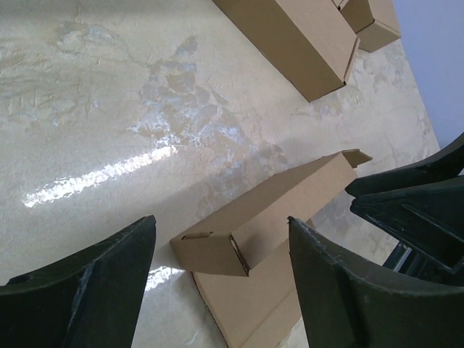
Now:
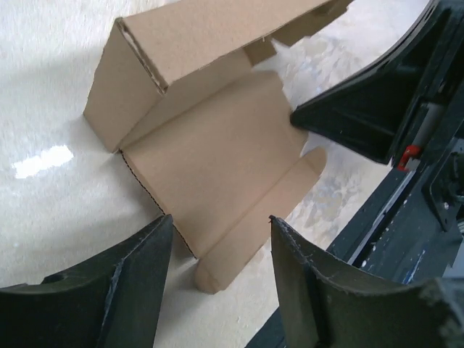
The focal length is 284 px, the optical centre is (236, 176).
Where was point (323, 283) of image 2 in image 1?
on the gripper
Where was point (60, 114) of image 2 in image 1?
hidden
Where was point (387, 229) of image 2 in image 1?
hidden
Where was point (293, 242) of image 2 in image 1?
on the gripper
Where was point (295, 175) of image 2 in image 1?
hidden
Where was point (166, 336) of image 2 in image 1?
out of view
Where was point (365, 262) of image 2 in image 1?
out of view
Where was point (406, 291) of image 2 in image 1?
on the gripper
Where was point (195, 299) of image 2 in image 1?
out of view
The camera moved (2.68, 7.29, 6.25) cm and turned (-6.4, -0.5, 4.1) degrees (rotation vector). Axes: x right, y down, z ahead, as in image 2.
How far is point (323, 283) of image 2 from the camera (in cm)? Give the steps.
Same point in image 1: it moves with the camera, so can't triangulate
Depth ≈ 6.6 cm
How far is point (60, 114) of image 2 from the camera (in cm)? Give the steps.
Same point in image 1: hidden, so can't triangulate
Depth ≈ 14.3 cm
